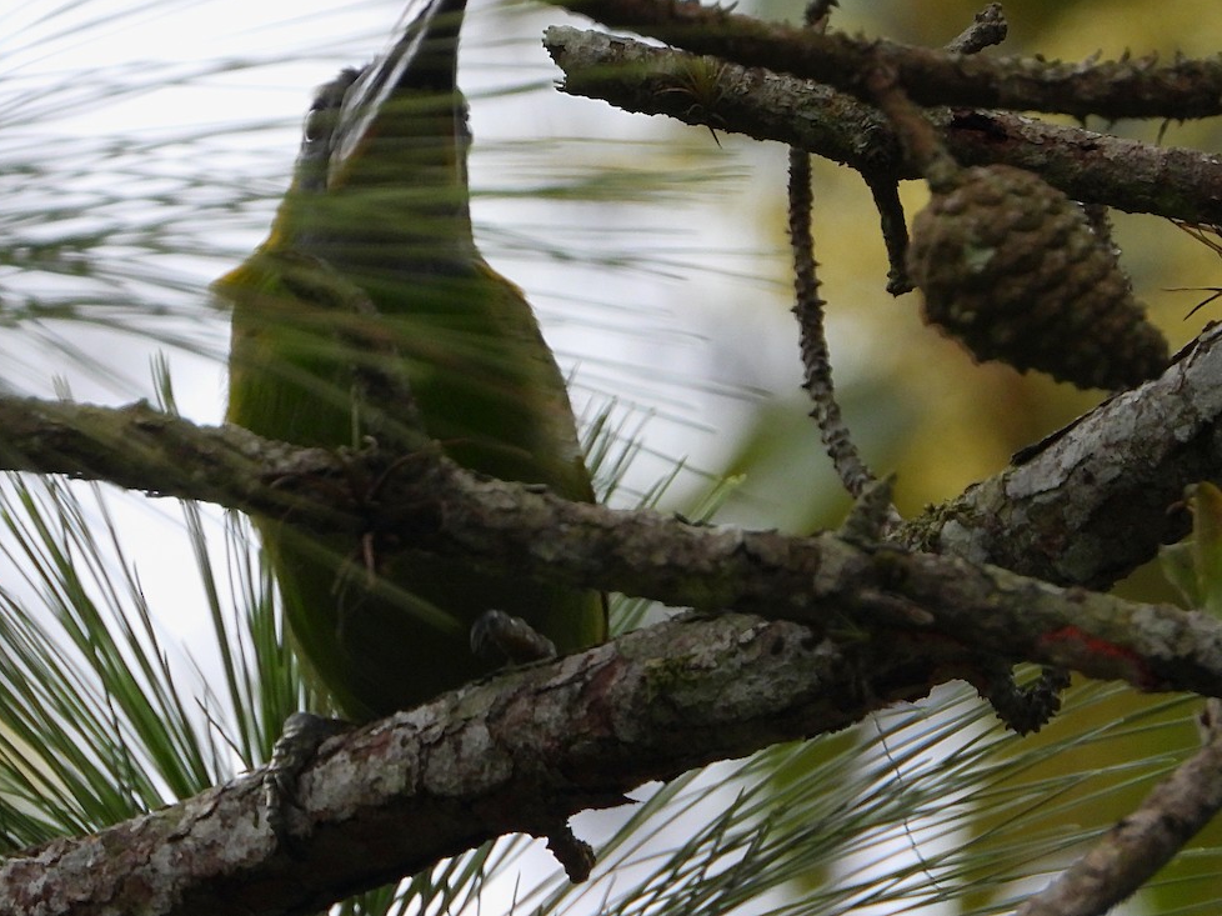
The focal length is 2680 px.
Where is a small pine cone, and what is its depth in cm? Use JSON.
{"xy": [1028, 280], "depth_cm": 47.7}
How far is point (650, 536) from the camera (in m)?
0.533
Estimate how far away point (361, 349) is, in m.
0.528
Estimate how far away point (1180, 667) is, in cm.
50.9
